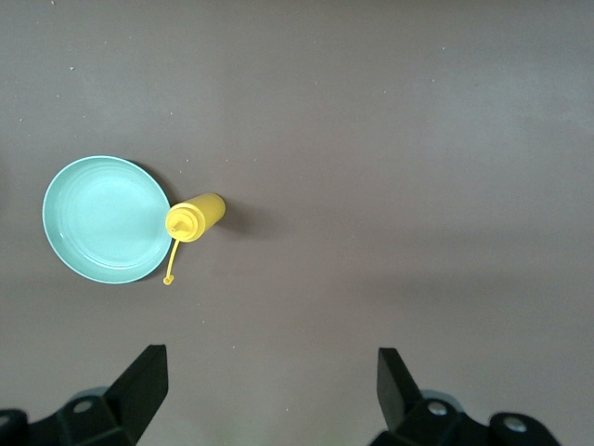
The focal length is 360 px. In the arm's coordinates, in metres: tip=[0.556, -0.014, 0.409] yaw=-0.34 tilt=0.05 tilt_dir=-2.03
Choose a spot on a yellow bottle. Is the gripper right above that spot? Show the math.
Yellow bottle: pixel (190, 217)
Spot straight below the gripper: (291, 219)
Offset right in the picture ~ -0.114 m
Offset up in the picture ~ 0.026 m
Picture right, in the arm's axes = (cos(yaw), sin(yaw)) = (cos(-0.34), sin(-0.34)) = (0.943, -0.333)
Picture up, in the arm's axes = (-sin(yaw), cos(yaw)) = (0.333, 0.943)
Move = offset right * picture right + offset up * picture up = -0.114 * (0.943, -0.333) + 0.026 * (0.333, 0.943) = (-0.099, 0.062) m
Goal = tip + move = (0.556, -0.014) + (-0.099, 0.062) = (0.457, 0.048) m
Length of the move = sqrt((-0.099)**2 + 0.062**2) = 0.117 m
Lined up (within 0.02 m)? 0.117 >= 0.02, so no
